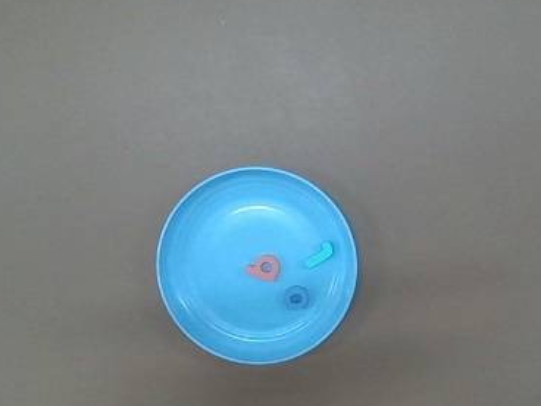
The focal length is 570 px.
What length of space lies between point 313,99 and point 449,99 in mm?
132

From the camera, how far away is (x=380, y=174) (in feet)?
1.879

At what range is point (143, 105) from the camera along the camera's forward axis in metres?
0.576

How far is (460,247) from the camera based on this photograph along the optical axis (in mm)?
573

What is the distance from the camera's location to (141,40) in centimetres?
57.3

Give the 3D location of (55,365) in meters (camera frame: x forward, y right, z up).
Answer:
(0.595, -0.229, -0.173)

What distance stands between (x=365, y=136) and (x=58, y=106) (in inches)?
11.95

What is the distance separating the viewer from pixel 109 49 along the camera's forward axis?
1.884 ft

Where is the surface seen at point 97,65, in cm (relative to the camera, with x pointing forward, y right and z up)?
(57.5, -16.7, 13.2)

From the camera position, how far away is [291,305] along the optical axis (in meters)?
0.574

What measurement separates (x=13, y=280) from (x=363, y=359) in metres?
0.373

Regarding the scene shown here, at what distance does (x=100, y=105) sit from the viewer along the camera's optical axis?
22.74 inches

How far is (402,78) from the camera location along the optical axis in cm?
56.6

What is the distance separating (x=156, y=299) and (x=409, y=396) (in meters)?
0.286

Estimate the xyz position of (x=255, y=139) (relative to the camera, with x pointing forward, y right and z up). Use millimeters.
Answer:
(575, -15, 62)

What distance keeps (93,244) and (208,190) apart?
0.134 metres

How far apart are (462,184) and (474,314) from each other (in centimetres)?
13.5

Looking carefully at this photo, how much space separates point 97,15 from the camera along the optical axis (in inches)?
22.56
